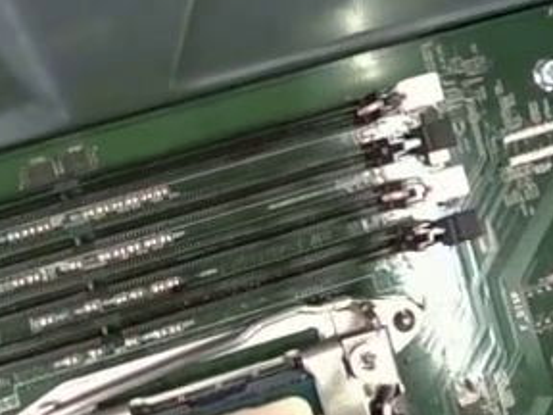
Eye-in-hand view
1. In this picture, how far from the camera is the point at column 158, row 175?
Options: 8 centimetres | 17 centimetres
17 centimetres
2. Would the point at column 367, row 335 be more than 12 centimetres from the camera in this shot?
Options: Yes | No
Yes
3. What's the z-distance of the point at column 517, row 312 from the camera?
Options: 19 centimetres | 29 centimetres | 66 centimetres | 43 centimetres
19 centimetres
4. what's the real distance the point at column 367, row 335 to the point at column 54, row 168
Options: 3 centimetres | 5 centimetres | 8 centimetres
8 centimetres
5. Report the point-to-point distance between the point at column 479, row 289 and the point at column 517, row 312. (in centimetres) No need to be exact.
1 centimetre.
